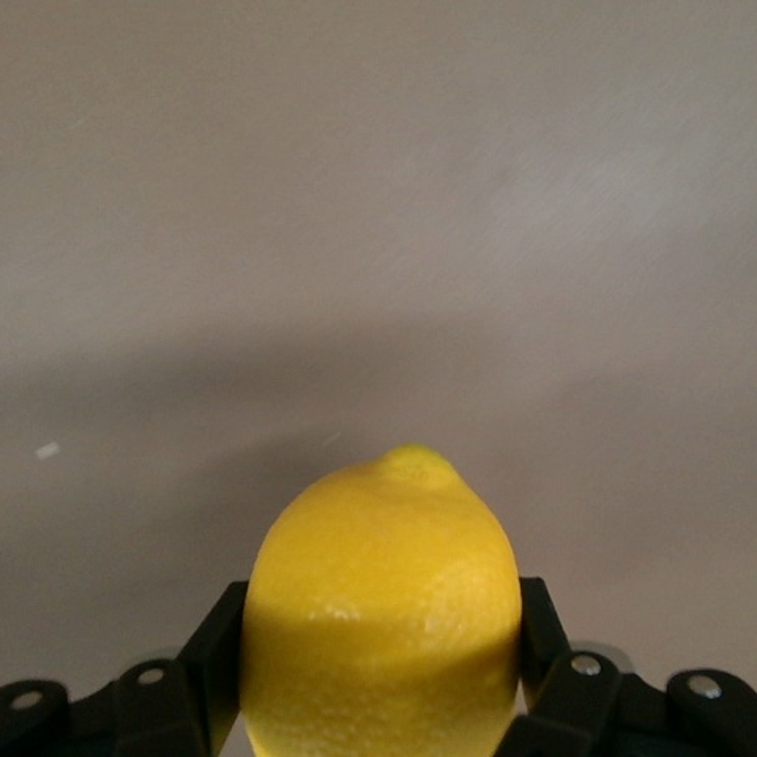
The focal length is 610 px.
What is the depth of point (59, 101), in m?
0.225
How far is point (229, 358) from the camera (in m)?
0.241
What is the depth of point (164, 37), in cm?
22.2
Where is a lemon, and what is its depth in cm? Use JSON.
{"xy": [382, 607], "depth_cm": 11.7}
